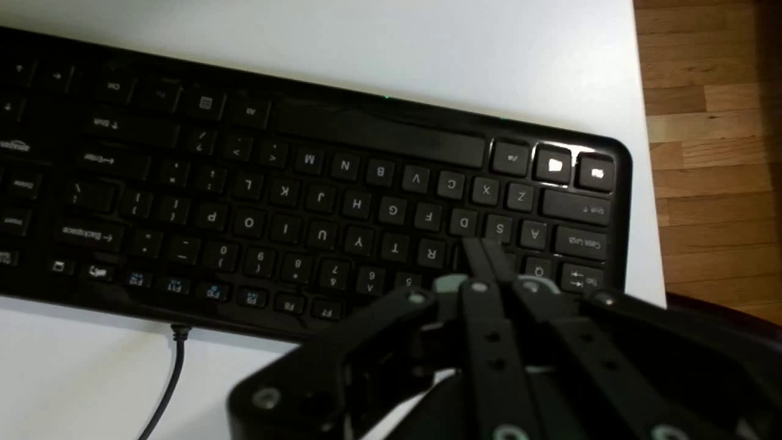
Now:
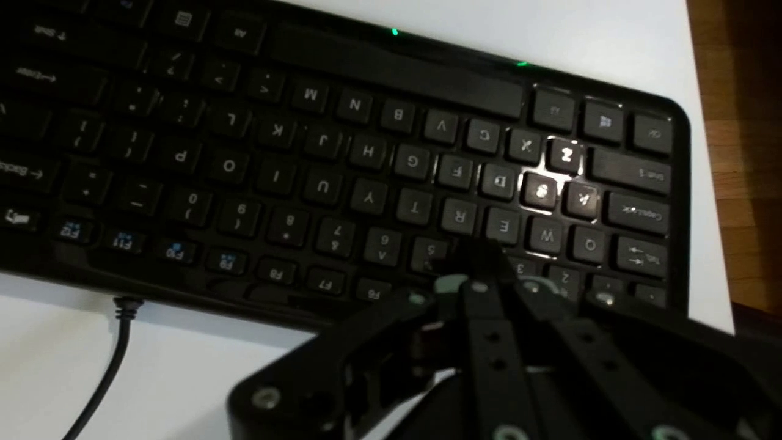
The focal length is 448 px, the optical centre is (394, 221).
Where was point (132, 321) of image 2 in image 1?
[185, 341]
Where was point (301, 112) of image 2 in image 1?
[302, 175]
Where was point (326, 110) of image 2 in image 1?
[322, 171]
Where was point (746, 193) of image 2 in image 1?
[765, 159]
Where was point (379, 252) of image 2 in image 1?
[368, 285]
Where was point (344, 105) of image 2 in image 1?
[337, 166]
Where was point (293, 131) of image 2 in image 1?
[297, 191]
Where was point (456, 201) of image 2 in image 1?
[428, 241]
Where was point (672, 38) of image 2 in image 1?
[623, 80]
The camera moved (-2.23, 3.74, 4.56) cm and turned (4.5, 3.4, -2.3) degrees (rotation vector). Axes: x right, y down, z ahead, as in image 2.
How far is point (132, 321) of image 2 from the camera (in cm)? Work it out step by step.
Match in image 1: (185, 341)
Lens distortion: small
Without the rotation = (185, 341) rotated by (-4.5, -3.4, 2.3) degrees = (140, 374)
Disparity in y = 374 − 321 = 53 px
Pixels from centre = 374 − 221 = 153 px
Depth = (focal length × move down − pixels from centre × move ahead) ÷ disparity = (448 × 3.74 − 153 × 4.56) ÷ 53 = (1675.52 − 697.68) ÷ 53 = 977.84 ÷ 53 = 18.4 cm
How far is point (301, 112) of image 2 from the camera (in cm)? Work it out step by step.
Match in image 1: (302, 175)
Lens distortion: small
Without the rotation = (302, 175) rotated by (-4.5, -3.4, 2.3) degrees = (276, 206)
Disparity in y = 206 − 112 = 94 px
Pixels from centre = 206 − 221 = -15 px
Depth = (focal length × move down − pixels from centre × move ahead) ÷ disparity = (448 × 3.74 − (-15) × 4.56) ÷ 94 = (1675.52 − (-68.4)) ÷ 94 = 1743.92 ÷ 94 = 18.6 cm
